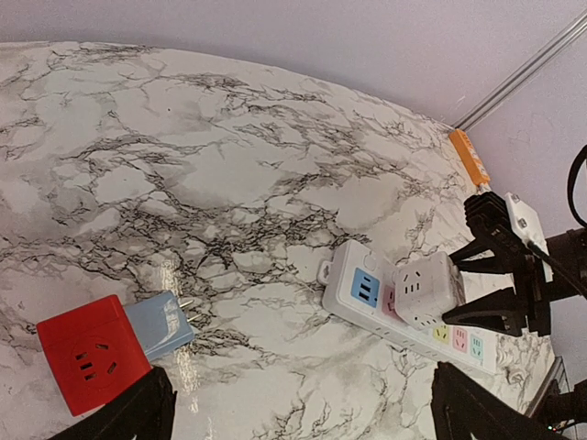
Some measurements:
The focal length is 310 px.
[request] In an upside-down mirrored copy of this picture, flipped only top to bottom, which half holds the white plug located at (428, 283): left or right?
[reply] Right.
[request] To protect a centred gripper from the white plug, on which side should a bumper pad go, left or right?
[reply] Right.
